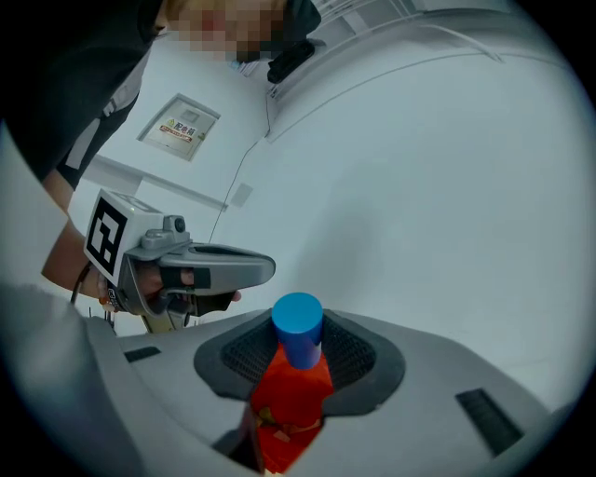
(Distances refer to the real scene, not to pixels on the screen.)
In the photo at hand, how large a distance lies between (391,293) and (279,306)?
0.928ft

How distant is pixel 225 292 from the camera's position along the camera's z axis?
4.65 inches

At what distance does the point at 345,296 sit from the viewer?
33.5cm

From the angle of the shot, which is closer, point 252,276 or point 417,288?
point 252,276

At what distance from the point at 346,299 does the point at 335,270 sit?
83 mm

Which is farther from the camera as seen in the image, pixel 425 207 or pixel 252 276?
pixel 425 207

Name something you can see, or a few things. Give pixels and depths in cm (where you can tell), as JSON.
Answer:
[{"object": "blue cylinder block", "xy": [298, 329], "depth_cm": 8.2}, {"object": "red container", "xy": [291, 411]}]

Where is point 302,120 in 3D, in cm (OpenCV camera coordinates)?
(2.1, -83.6, 83.1)

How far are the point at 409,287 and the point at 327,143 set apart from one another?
63.5 cm

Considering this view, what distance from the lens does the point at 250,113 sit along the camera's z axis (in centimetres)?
111.8

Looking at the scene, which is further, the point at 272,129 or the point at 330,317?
the point at 272,129

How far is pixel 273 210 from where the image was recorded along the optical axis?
27.92 inches

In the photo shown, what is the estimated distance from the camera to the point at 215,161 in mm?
929

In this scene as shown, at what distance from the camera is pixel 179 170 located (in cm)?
75.6

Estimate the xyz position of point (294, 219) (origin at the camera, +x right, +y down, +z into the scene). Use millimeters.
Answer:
(-18, -77, 567)

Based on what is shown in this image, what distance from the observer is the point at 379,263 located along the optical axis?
303 millimetres

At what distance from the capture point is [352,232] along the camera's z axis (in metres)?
0.377

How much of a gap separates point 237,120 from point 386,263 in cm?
158.1
